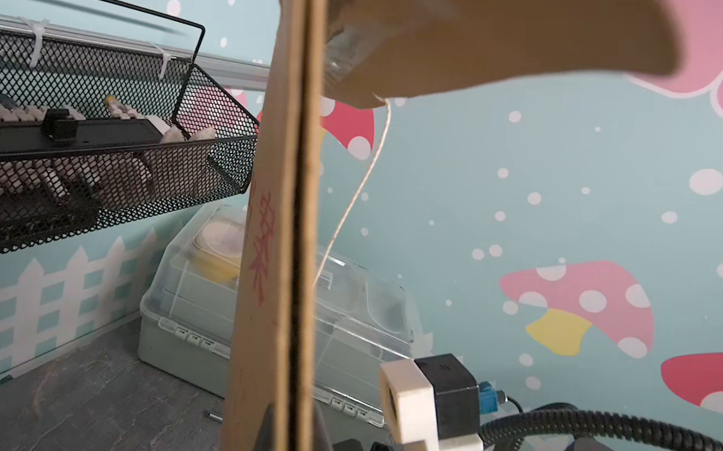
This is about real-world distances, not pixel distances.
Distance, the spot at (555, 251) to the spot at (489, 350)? distance from the spot at (555, 251) to the spot at (489, 350) is roughly 193 mm
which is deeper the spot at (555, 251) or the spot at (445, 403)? From the camera's viewpoint, the farther of the spot at (555, 251) and the spot at (445, 403) is the spot at (555, 251).
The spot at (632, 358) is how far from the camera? Looking through the camera, the spot at (632, 358) is about 645 mm away.
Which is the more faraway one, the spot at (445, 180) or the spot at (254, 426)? Between the spot at (445, 180) and the spot at (254, 426), the object deeper in the scene is the spot at (445, 180).
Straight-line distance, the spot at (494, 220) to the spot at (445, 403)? A straight line from the spot at (494, 220) to the spot at (445, 403) would be 500 mm long.
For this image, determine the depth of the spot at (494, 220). The distance from the camera to the spot at (494, 220) is 676 mm.
